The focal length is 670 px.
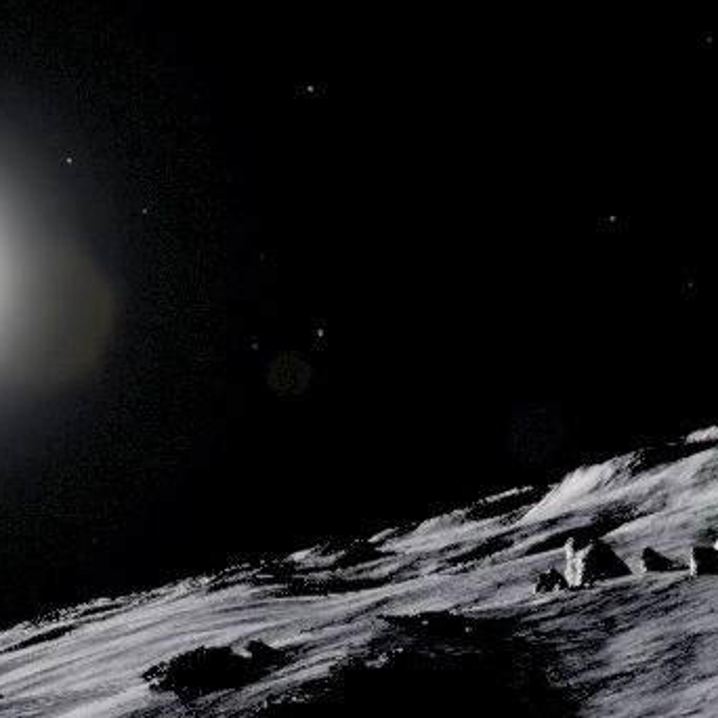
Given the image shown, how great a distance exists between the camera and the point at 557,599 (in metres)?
32.8

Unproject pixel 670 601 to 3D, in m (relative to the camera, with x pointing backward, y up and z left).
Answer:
(-26.77, -10.38, -13.14)

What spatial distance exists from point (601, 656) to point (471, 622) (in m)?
9.02

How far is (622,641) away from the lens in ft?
75.1

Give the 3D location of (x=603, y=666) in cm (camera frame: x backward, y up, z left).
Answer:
(-2077, -1019, -802)

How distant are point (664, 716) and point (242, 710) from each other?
520 inches

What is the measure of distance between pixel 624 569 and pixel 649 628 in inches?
1400

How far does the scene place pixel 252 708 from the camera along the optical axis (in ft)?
70.9

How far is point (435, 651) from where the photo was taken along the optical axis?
24950mm

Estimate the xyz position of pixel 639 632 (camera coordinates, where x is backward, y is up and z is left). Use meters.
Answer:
(-23.41, -10.24, -10.34)

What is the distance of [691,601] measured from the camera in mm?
25995

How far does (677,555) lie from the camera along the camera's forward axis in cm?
6794

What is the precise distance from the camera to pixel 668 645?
21247 mm

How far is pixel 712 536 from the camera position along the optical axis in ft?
243

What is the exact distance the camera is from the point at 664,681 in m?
18.2
